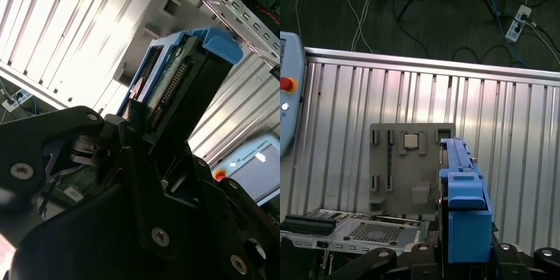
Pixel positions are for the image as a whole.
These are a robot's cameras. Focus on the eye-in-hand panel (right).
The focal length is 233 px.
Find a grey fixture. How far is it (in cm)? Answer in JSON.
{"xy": [412, 169], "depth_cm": 55.6}
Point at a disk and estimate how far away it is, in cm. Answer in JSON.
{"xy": [462, 198], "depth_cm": 10.6}
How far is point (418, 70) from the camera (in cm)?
57.3
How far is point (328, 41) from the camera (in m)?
1.43
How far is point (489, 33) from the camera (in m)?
1.44
